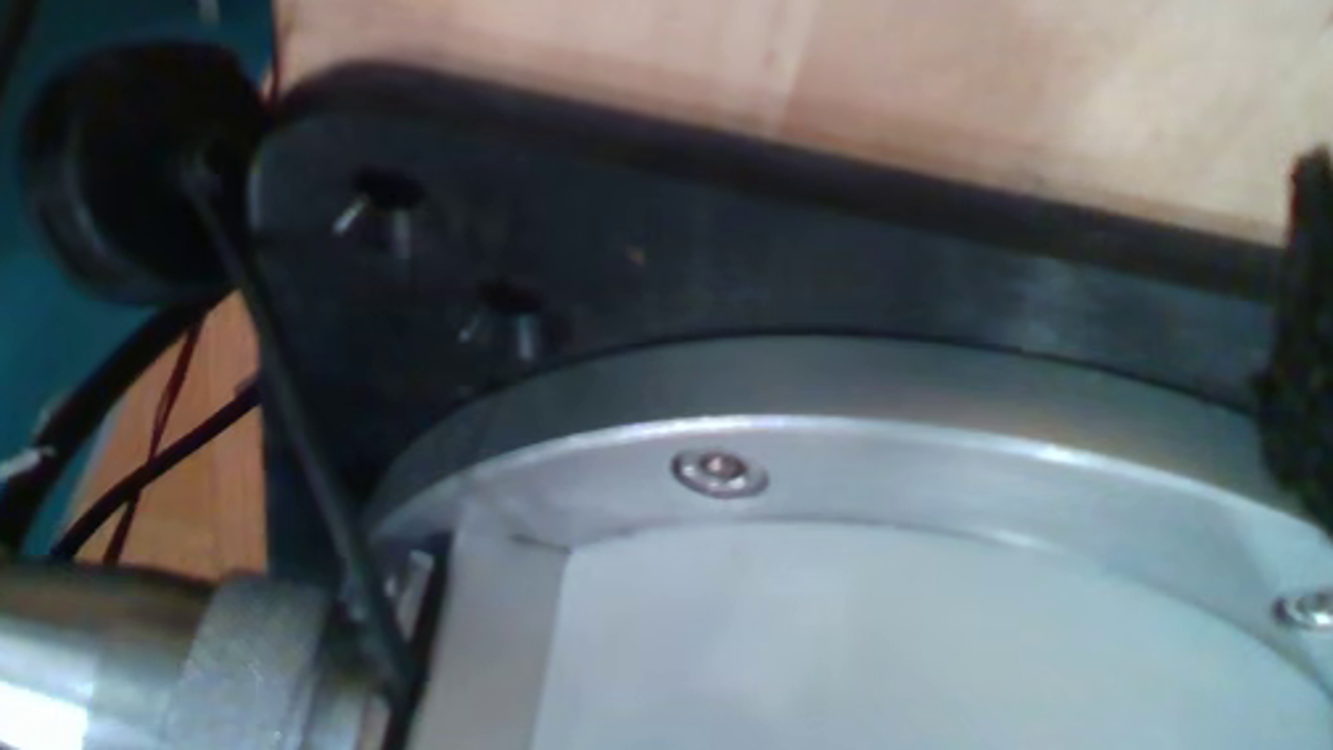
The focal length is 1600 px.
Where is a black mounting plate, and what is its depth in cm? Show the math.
Location: (465, 236)
Edges: (274, 290), (1086, 208)
Span in pixels = √((1086 - 274)² + (290 - 208)²) = 816 px
Actual span ≈ 7.5 cm
Depth = focal length · actual span / span in pixels = 1600 · 7.5 / 816 = 14.7 cm
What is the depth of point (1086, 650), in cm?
13.8
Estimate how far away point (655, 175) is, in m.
0.134
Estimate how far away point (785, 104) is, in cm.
13.3
